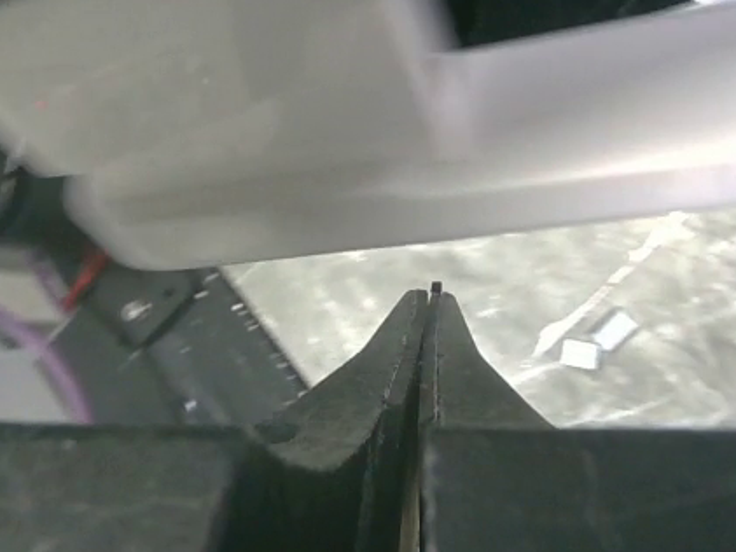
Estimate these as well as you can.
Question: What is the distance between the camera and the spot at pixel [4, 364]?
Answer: Approximately 0.461 metres.

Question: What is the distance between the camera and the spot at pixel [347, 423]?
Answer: Approximately 0.082 metres.

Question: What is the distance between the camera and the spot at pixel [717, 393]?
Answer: Approximately 0.297 metres.

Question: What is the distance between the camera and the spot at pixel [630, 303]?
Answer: Approximately 0.315 metres.

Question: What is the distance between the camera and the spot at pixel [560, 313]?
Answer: Approximately 0.329 metres.

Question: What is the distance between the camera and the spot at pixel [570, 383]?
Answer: Approximately 0.324 metres.

